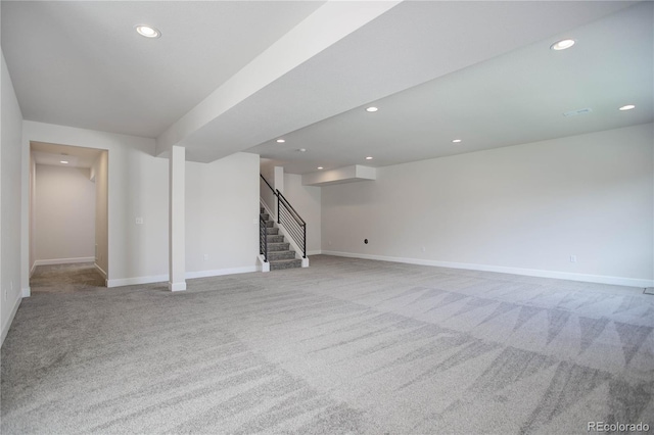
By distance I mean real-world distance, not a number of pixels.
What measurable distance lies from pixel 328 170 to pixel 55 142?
6490 mm

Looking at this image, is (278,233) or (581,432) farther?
(278,233)

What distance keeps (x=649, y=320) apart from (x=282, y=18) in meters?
5.11

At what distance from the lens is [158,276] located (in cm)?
613

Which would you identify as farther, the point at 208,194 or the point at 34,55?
the point at 208,194

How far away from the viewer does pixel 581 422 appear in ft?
5.91

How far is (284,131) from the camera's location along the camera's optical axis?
4402mm

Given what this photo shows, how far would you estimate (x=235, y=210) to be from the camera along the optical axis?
279 inches

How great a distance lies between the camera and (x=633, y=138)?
17.6 feet

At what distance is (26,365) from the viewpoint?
8.28 ft

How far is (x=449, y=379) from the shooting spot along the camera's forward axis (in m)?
2.27

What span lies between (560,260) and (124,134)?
8.78 metres

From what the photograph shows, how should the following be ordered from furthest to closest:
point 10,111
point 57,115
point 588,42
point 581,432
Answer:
1. point 57,115
2. point 10,111
3. point 588,42
4. point 581,432

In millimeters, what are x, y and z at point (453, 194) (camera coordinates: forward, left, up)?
(7785, -3172, 578)

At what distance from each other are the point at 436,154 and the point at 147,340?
7.00 m

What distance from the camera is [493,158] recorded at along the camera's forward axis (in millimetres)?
7062

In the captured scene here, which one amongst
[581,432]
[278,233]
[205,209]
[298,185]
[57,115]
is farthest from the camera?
[298,185]

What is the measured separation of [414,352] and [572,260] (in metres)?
5.14

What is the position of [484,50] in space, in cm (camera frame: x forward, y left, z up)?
(231, -118, 125)

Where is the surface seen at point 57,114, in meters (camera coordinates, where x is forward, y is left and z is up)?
(4.75, 4.13, 1.58)

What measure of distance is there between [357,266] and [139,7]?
6853 millimetres

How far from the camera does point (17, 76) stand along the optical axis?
11.3 ft
